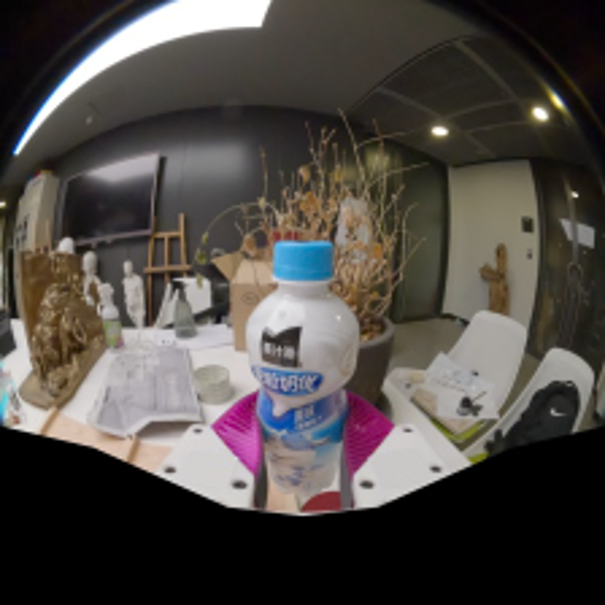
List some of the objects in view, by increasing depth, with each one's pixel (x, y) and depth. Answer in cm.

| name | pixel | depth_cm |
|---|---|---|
| brown cardboard box | [252, 282] | 65.6 |
| white chair | [198, 298] | 160.7 |
| white figurine | [133, 284] | 179.4 |
| wooden easel | [185, 268] | 207.1 |

